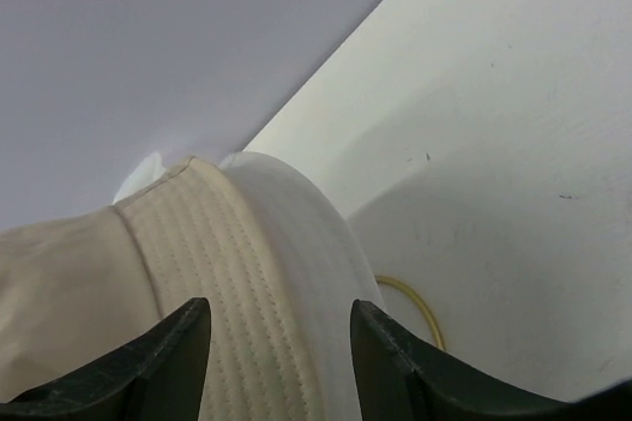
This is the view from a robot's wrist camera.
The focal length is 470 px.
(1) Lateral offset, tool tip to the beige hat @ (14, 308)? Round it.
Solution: left by 10 centimetres
